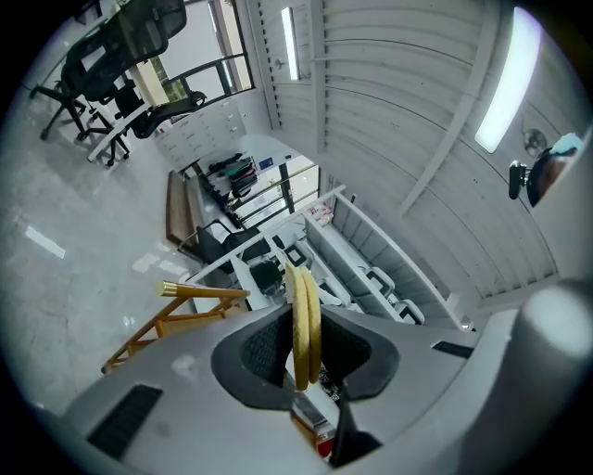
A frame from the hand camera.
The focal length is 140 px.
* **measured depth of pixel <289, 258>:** 1.4 m.
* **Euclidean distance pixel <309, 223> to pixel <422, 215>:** 1.7 m.
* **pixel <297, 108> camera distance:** 2.4 m.
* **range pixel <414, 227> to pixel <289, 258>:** 1.9 m.
